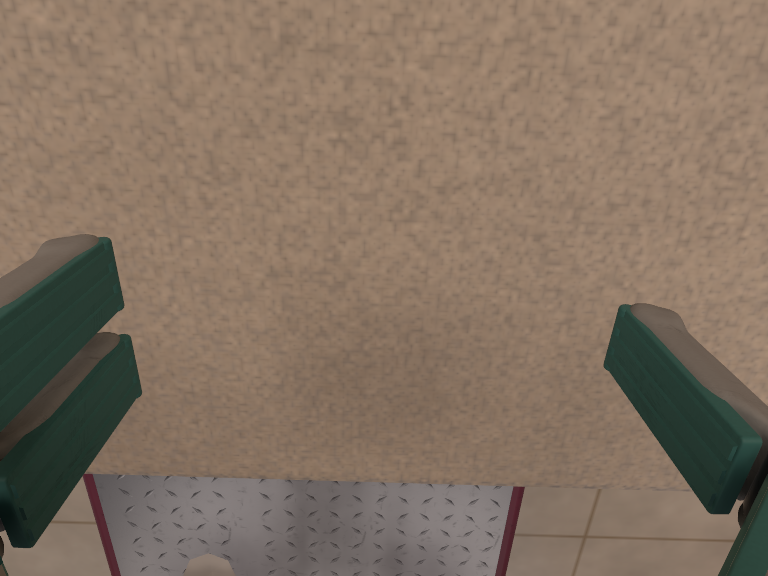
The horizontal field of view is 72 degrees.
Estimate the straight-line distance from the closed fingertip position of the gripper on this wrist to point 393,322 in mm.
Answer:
122

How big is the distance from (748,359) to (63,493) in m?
0.293

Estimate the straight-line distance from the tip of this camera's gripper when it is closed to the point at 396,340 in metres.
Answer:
0.127

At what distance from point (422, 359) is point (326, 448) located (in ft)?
0.255

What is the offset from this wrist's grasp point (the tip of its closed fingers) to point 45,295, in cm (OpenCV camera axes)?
(-6.0, -0.8, -3.4)

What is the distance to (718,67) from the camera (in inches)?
8.00

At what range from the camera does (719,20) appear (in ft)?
0.643

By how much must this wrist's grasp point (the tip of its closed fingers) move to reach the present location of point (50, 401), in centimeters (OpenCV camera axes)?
(-6.5, 1.3, -2.5)

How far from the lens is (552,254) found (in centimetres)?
23.8

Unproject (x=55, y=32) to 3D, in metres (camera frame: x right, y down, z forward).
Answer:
(-0.123, -0.096, 0.198)

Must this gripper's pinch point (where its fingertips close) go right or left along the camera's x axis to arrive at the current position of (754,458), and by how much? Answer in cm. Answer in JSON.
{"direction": "right", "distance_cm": 6.5}

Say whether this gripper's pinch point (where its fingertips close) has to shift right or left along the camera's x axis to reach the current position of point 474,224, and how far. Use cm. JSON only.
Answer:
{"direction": "right", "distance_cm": 4.3}

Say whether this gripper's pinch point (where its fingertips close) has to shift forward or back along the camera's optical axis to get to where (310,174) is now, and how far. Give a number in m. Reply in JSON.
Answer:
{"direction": "forward", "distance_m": 0.089}

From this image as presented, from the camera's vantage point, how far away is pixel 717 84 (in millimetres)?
206

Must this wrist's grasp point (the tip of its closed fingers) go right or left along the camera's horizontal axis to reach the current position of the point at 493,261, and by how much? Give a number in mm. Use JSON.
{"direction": "right", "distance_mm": 53}

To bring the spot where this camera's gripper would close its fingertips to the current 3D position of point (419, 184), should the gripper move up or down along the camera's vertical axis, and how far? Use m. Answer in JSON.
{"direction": "up", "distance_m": 0.054}

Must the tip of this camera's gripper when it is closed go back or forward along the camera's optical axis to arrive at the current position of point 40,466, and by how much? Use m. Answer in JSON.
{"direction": "back", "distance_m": 0.034}

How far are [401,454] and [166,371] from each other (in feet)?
0.433

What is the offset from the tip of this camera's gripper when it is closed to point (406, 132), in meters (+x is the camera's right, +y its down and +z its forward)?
(0.012, -0.073, 0.082)

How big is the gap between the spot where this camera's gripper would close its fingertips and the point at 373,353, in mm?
131
